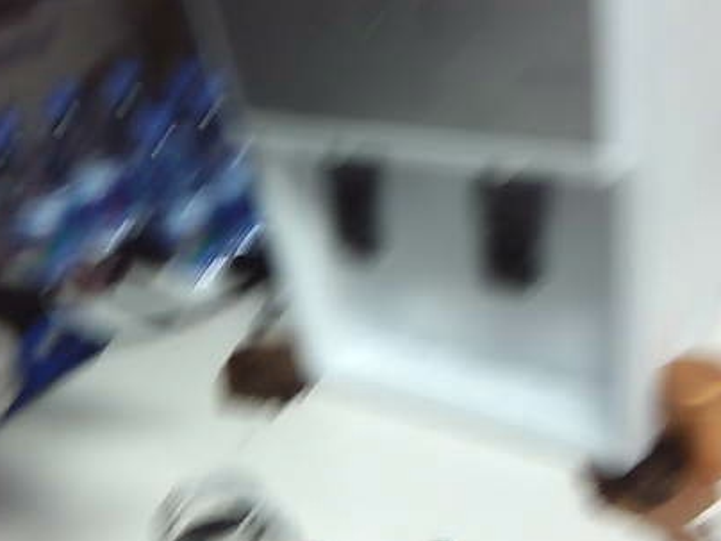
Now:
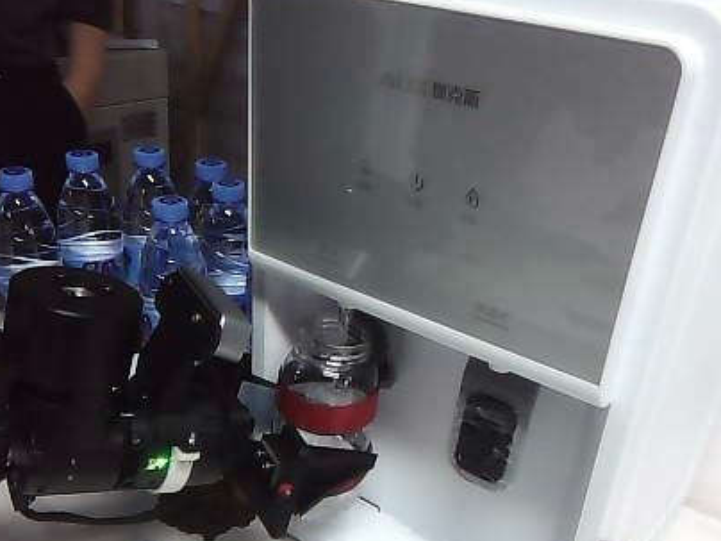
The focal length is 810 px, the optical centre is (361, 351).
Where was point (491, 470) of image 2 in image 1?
[528, 271]
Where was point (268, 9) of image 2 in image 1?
out of view
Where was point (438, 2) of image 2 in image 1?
out of view
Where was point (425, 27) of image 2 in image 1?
out of view
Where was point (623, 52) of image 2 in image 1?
out of view
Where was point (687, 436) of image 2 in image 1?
out of view
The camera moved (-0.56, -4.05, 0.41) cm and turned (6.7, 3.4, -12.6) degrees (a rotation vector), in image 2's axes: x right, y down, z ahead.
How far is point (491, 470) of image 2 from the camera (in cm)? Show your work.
Same point in image 1: (528, 271)
Lens distortion: small
With the camera's turn undone = (528, 271) rotated by (-6.7, -3.4, 12.6) degrees = (481, 398)
Parallax in y = 398 - 470 = -72 px
Pixels from centre = 398 - 351 = 47 px
Depth = (focal length × move down - pixels from centre × move ahead) / parallax = (810 × (-4.05) - 47 × 0.41) / (-72) = (-3280.5 - 19.27) / (-72) = -3299.77 / (-72) = 45.8 cm
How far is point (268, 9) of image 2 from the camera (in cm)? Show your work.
Same point in image 1: out of view, so can't triangulate
Depth ≈ 42.5 cm
